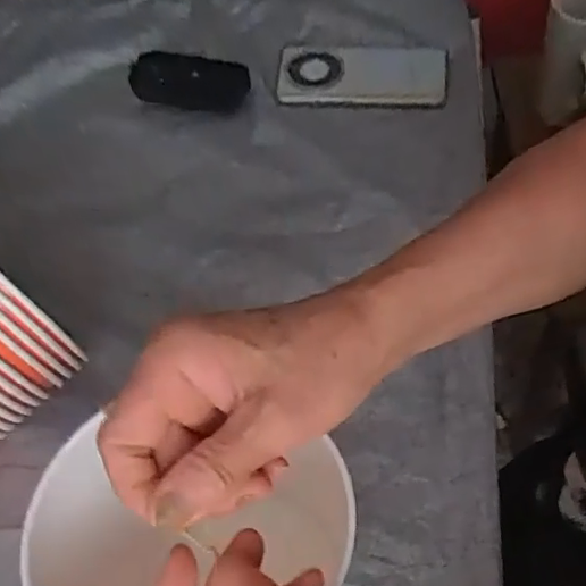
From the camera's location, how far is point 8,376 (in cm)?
44.3

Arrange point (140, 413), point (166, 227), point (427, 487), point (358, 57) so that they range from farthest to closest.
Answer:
point (358, 57) → point (166, 227) → point (427, 487) → point (140, 413)

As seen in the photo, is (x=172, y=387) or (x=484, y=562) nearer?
(x=172, y=387)

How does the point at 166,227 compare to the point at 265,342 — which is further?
the point at 166,227

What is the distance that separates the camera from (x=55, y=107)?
2.303 ft

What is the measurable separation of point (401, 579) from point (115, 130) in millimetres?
490

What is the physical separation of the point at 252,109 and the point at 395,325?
43.8cm

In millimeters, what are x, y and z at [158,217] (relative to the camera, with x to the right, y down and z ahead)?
(-110, -55, 628)

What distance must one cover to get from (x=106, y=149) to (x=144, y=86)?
0.228ft

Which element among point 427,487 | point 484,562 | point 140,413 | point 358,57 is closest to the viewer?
point 140,413

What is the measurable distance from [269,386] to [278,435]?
0.019 m

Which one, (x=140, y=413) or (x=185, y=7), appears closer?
(x=140, y=413)

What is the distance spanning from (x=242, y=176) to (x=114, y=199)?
116mm

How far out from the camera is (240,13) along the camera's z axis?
0.780 metres

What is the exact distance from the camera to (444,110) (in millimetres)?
666

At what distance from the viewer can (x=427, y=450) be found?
46.2cm

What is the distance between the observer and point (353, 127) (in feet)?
2.206

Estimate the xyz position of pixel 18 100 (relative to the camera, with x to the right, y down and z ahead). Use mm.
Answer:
(-241, -159, 708)

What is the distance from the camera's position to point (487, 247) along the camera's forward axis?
320mm

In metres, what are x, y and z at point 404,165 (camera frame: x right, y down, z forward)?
(0.108, -0.109, 0.644)

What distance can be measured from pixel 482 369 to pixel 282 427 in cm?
27.1

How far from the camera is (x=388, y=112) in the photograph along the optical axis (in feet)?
2.210

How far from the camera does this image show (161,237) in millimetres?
609
